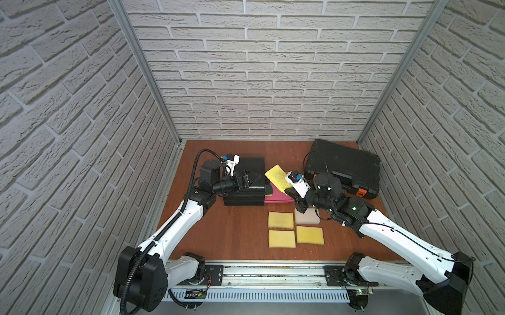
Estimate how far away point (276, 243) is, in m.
0.819
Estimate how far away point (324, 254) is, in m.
0.815
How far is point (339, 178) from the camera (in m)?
0.990
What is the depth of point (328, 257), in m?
0.813
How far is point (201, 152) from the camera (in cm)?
64.7
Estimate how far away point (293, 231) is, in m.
0.854
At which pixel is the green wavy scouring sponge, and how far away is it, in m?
(268, 192), 0.961 m
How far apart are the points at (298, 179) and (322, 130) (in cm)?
71.4
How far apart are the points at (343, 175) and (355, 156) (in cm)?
15.2
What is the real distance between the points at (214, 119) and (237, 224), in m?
0.635
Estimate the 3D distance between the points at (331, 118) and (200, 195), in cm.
88.9
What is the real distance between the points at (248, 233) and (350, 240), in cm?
45.9
